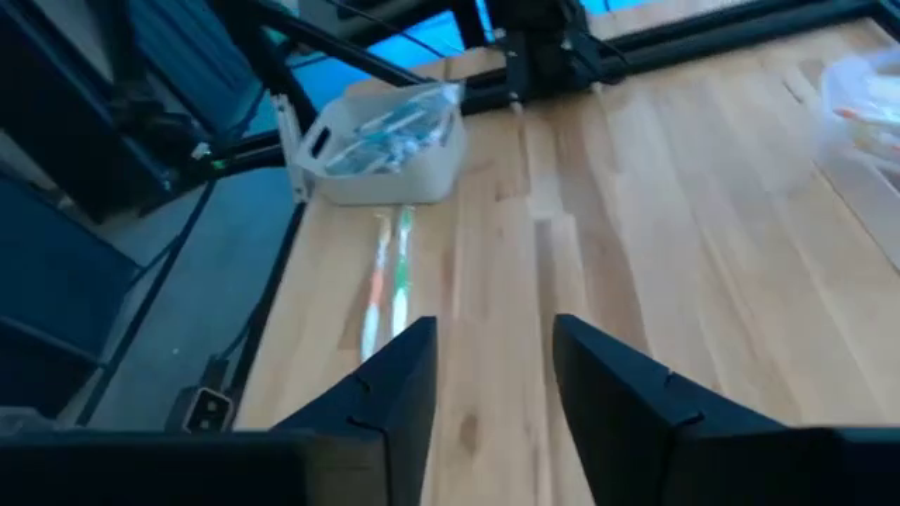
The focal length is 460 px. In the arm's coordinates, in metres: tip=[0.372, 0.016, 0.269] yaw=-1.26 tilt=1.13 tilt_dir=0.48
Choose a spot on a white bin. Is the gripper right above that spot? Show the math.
White bin: at (419, 184)
Going straight down, the gripper lands: below the picture
Gap right in the picture ~ -0.139 m
Gap up in the picture ~ 0.363 m
Picture right, in the arm's axes = (cos(yaw), sin(yaw)) = (cos(-1.26), sin(-1.26)) = (0.306, -0.952)
Picture up, in the arm's axes = (-sin(yaw), cos(yaw)) = (0.952, 0.306)
Move = gap right * picture right + gap up * picture up = -0.139 * (0.306, -0.952) + 0.363 * (0.952, 0.306) = (0.303, 0.243) m
Goal = tip + move = (0.372, 0.016) + (0.303, 0.243) = (0.675, 0.259) m
Length of the move = sqrt(0.303**2 + 0.243**2) = 0.388 m
Lined up (within 0.02 m)? 0.388 >= 0.02, so no
